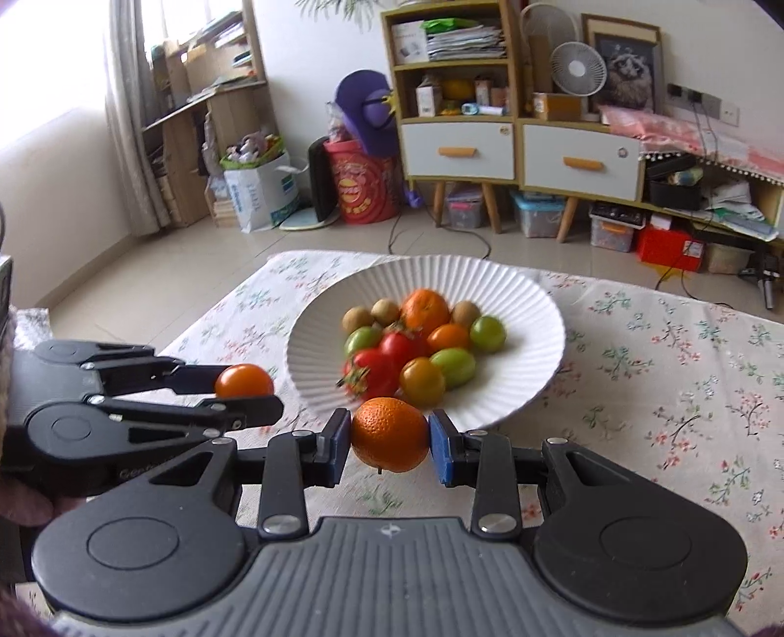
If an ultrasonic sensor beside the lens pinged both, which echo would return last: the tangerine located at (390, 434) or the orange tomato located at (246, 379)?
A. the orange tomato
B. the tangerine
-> A.
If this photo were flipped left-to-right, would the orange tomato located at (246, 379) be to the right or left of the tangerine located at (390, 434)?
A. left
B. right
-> B.
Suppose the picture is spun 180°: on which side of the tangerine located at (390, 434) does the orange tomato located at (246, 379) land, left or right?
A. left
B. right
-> B.
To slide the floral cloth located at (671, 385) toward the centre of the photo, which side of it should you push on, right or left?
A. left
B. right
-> B.
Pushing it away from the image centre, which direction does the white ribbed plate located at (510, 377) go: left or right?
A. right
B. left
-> A.
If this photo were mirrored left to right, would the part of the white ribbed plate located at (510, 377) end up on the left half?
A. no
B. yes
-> B.
